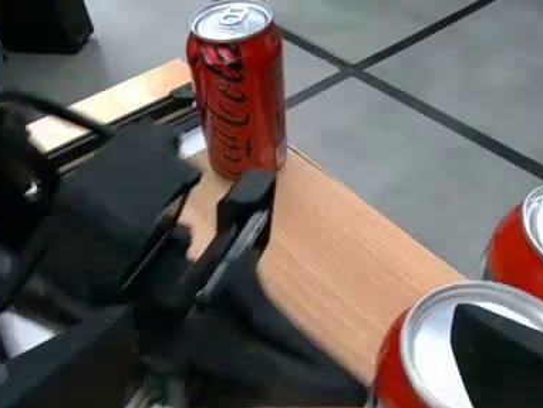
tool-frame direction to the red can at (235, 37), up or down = up
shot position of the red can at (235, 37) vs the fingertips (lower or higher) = higher
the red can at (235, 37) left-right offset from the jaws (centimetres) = 2.1 to the left
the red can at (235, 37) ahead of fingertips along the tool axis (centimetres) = 21.4
